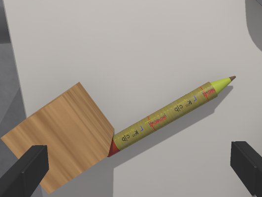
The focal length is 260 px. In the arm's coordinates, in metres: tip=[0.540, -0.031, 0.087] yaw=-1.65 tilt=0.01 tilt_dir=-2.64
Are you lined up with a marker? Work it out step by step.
Marker: pixel (167, 114)
Where the gripper would land: (138, 97)
Gap right in the picture ≈ 0.026 m
Gap up in the picture ≈ -0.014 m
Picture right, in the arm's axes = (cos(yaw), sin(yaw)) = (cos(-1.65), sin(-1.65)) = (-0.079, -0.997)
Picture up, in the arm's axes = (-sin(yaw), cos(yaw)) = (0.997, -0.079)
Move = gap right × picture right + gap up × picture up = 0.026 × (-0.079, -0.997) + (-0.014) × (0.997, -0.079) = (-0.016, -0.025) m
Target = tip + move = (0.540, -0.031) + (-0.016, -0.025) = (0.524, -0.056) m
Distance to move = √((-0.016)² + (-0.025)²) = 0.030 m
Lined up (within 0.02 m)? 0.030 ≥ 0.02, so no
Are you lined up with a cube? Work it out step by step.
Cube: pixel (64, 136)
Where the gripper would land: (138, 97)
Gap right in the picture ≈ -0.058 m
Gap up in the picture ≈ -0.016 m
Picture right, in the arm's axes = (cos(yaw), sin(yaw)) = (cos(-1.65), sin(-1.65)) = (-0.079, -0.997)
Picture up, in the arm's axes = (-sin(yaw), cos(yaw)) = (0.997, -0.079)
Move = gap right × picture right + gap up × picture up = -0.058 × (-0.079, -0.997) + (-0.016) × (0.997, -0.079) = (-0.011, 0.059) m
Target = tip + move = (0.540, -0.031) + (-0.011, 0.059) = (0.529, 0.028) m
Distance to move = √((-0.011)² + 0.059²) = 0.060 m
Lined up (within 0.02 m)? 0.060 ≥ 0.02, so no
